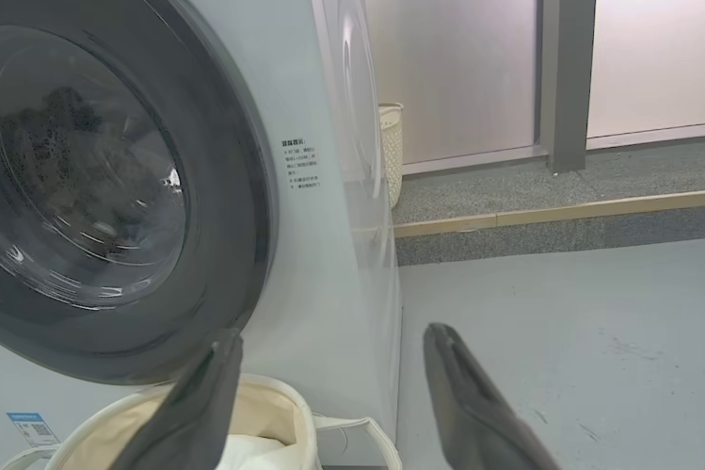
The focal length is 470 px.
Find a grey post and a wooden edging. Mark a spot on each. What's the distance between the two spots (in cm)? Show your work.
Grey post: at (558, 78), depth ≈ 109.7 cm
Wooden edging: at (479, 219), depth ≈ 111.3 cm
Difference in the image plane ≈ 38.6 cm
Depth difference = 111.3 - 109.7 = 1.6 cm
Distance = sqrt(difference in the image plane^2 + depth difference^2) = sqrt(38.6^2 + 1.6^2) = 38.6 cm
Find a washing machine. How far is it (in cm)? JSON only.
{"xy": [86, 99], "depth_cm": 45.4}
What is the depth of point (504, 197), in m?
1.172
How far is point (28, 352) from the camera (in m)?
0.565
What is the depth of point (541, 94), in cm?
118.6
